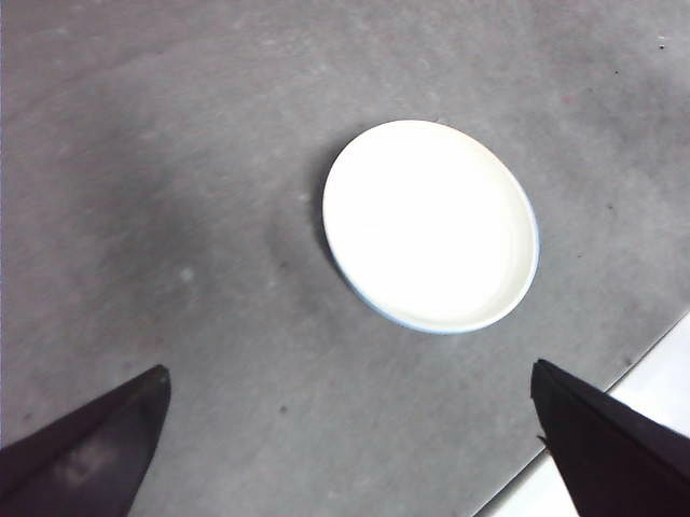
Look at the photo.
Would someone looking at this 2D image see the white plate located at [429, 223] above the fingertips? yes
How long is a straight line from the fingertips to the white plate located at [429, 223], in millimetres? 349
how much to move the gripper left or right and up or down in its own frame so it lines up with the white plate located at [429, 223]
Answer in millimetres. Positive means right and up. [71, -58]
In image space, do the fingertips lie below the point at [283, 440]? no
